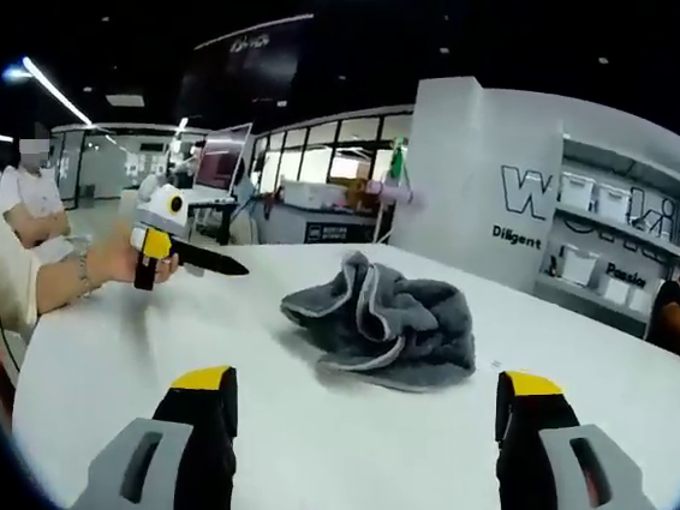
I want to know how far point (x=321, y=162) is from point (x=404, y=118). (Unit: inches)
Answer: Just about 78.3 in.
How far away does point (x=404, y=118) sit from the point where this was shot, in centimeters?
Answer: Roughly 345.7 cm from the viewpoint.
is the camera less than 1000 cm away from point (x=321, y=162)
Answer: Yes
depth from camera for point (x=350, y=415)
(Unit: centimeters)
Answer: 20.8 cm, roughly.
